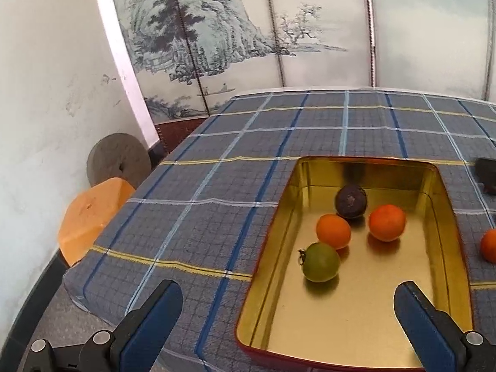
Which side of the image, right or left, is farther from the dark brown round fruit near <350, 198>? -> left
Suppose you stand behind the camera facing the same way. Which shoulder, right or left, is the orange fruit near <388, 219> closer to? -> right
